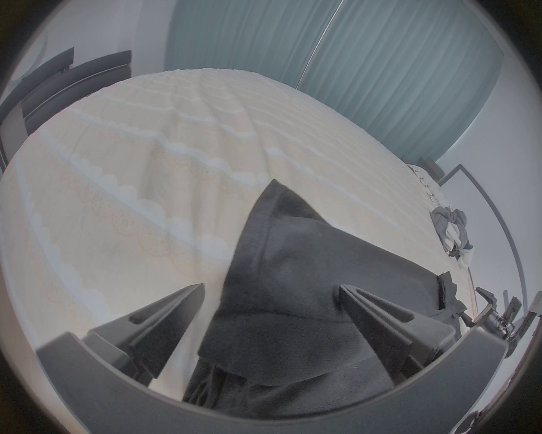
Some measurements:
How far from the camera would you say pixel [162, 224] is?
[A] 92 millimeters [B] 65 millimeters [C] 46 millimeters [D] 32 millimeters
A
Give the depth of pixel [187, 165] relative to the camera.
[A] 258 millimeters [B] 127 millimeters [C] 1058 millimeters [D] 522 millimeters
B
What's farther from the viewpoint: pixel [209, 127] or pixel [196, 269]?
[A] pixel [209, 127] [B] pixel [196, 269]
A
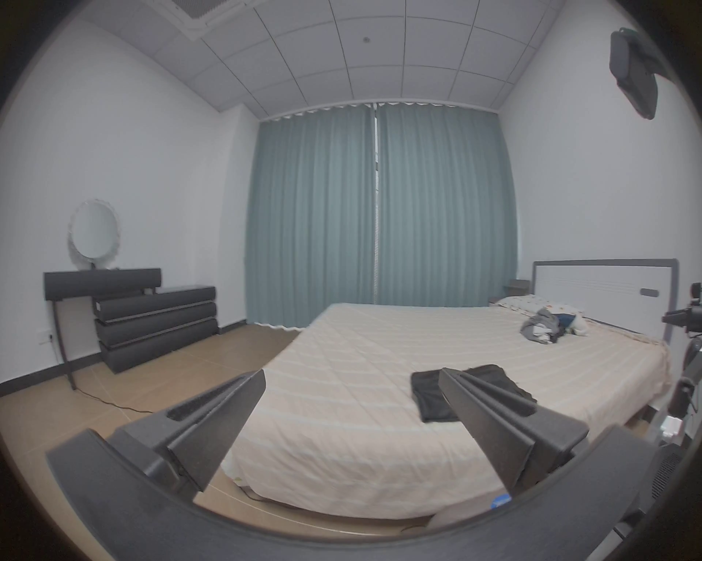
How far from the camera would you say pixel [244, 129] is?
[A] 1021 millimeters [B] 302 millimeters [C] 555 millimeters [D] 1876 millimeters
D
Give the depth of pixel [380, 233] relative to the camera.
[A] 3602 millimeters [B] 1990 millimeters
B
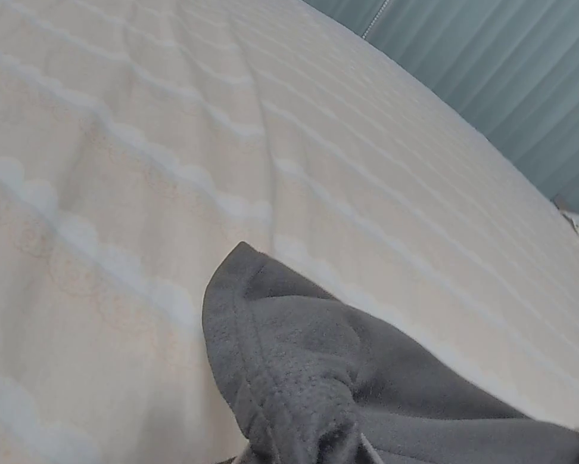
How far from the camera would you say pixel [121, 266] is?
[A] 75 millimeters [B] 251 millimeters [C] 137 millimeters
C
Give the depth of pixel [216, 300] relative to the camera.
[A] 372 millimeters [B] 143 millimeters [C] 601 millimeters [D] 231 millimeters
B
